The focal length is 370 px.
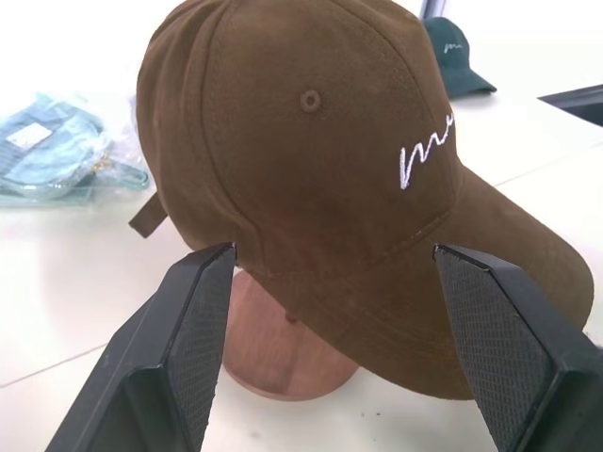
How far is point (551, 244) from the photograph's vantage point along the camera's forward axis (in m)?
0.174

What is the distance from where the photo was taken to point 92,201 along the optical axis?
0.426 meters

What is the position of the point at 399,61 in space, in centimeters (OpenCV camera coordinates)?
(3.2, -5.4, 12.0)

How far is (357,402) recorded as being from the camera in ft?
0.916

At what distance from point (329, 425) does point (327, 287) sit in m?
0.165

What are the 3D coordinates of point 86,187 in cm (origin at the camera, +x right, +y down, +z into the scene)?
(-24.2, -4.4, 41.3)

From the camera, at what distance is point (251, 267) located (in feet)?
0.503

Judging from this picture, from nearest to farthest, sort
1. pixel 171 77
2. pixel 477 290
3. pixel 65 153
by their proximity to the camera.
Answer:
pixel 477 290, pixel 171 77, pixel 65 153

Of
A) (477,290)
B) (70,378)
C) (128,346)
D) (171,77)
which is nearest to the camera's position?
(128,346)

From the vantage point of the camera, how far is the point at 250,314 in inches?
12.60

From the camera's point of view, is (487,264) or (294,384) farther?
(294,384)

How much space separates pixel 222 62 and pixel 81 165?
36.0 cm

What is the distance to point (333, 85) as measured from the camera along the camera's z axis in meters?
0.118

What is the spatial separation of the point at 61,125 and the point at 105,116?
5.1cm

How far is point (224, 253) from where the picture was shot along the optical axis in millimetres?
92

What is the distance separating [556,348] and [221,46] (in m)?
0.120

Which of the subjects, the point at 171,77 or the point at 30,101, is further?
the point at 30,101

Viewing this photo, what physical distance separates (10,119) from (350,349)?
49.4 centimetres

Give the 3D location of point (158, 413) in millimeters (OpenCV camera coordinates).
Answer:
(-24, 31, 61)

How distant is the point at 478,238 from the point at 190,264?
0.123 meters

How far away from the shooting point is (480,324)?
0.080 m

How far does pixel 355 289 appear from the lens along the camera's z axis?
0.150m
